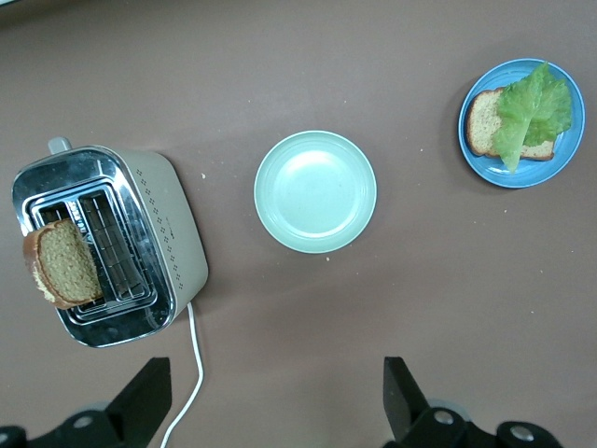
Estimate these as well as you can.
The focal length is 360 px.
1. How far is it, along the gripper's heading, from the fingertips to the toaster located at (123, 198)? Use centimetres.
About 27.5 centimetres
2. Please give the horizontal and the vertical move that line up the jaws with the toaster located at (123, 198). Use centimetres.
Left: 20.4 centimetres, then up: 7.4 centimetres
